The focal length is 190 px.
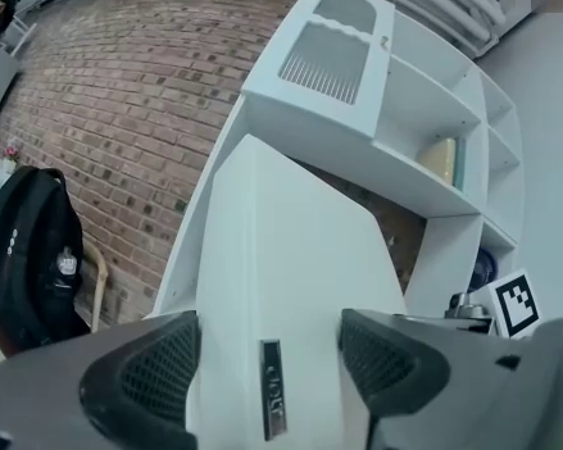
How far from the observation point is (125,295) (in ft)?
2.06

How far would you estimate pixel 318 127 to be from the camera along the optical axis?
404 mm

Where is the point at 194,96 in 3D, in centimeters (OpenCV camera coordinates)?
(-35.8, -52.8, 66.2)

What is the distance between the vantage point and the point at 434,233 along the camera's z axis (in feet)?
1.93

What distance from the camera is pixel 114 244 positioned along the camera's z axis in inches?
24.66

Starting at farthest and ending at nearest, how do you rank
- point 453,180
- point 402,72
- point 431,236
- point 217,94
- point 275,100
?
point 217,94 → point 431,236 → point 453,180 → point 402,72 → point 275,100

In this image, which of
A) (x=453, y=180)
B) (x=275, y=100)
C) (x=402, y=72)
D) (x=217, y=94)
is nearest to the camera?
(x=275, y=100)

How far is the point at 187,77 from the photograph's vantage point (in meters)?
0.66

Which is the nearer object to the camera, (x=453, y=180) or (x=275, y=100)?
(x=275, y=100)

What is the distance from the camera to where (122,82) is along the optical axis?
632 millimetres

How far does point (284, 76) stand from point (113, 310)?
1.03 m

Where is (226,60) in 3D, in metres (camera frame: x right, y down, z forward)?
(-0.239, -0.725, 0.673)

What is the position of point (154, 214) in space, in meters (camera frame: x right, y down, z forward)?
(-0.474, -0.034, 0.644)

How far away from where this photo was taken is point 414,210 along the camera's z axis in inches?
25.22

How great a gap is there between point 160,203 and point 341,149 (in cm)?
64.1

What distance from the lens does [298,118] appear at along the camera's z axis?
1.299ft

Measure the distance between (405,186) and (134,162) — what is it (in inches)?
38.20

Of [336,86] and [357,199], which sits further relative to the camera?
[357,199]

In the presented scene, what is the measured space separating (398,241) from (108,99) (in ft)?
4.81

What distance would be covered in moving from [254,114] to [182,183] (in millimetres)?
390

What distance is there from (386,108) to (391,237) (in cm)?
49.7

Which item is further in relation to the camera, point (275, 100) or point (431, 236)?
point (431, 236)

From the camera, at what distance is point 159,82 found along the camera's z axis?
2.128ft
